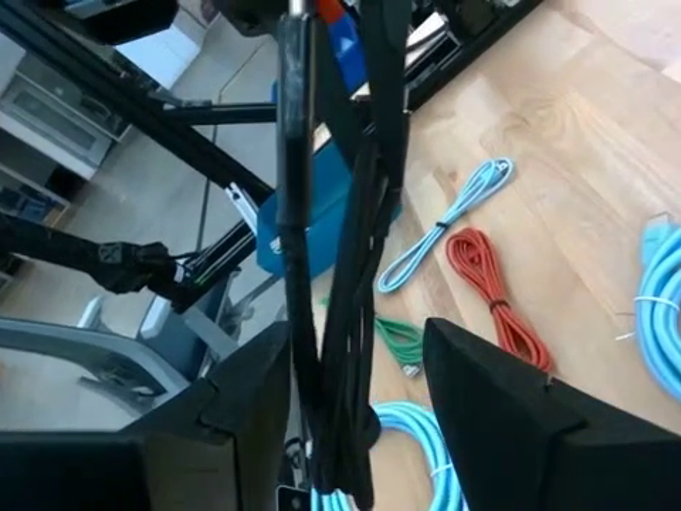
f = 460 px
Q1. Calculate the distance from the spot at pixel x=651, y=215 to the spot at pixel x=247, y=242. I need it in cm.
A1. roughly 54.0 centimetres

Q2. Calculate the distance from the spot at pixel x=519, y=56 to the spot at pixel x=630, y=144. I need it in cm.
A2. roughly 20.4 centimetres

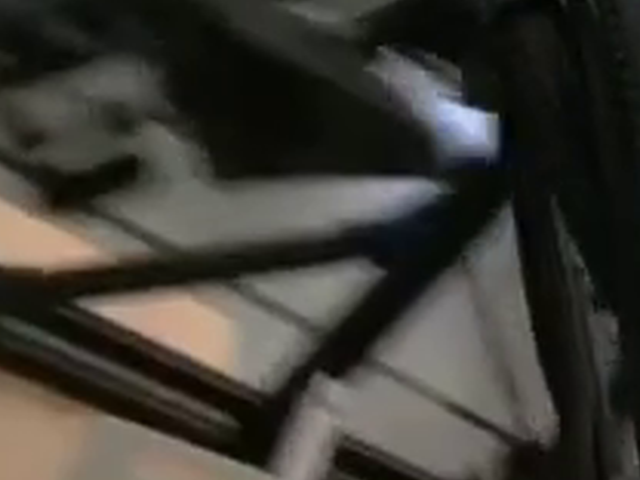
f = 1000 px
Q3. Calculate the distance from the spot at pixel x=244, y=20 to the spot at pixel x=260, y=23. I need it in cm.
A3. roughly 0.4 centimetres

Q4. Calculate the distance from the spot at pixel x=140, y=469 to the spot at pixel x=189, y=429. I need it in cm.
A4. roughly 10.4 centimetres

